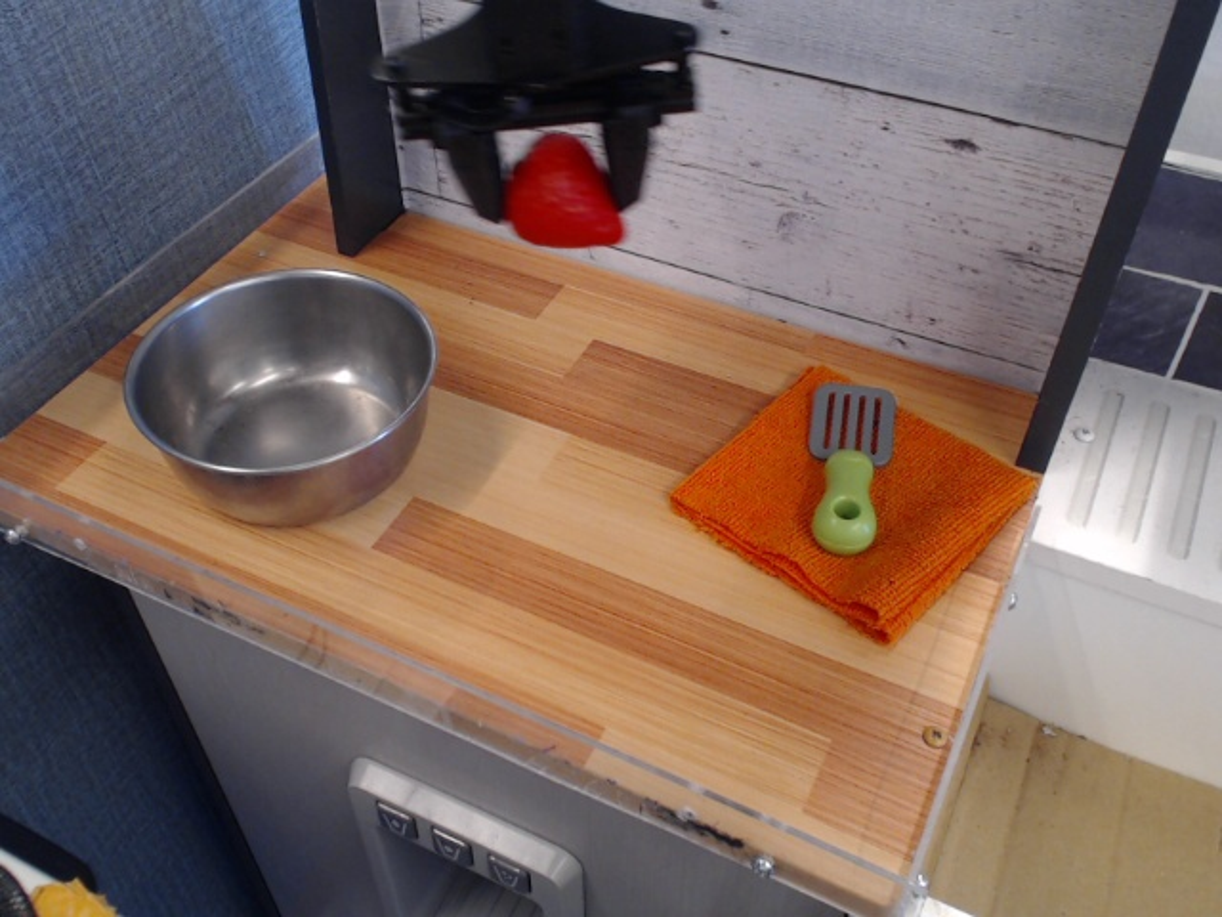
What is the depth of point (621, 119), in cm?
37.8
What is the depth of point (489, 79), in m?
0.365
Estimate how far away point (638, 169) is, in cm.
40.0
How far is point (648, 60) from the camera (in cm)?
36.5
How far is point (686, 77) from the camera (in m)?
0.382
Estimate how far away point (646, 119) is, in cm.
38.0
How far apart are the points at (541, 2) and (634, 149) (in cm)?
6.6
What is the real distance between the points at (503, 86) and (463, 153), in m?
0.030
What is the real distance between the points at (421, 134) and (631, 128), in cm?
7.1
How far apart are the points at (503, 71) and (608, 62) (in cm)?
3.3
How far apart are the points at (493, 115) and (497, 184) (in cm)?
3.4
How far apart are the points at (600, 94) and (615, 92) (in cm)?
0.5
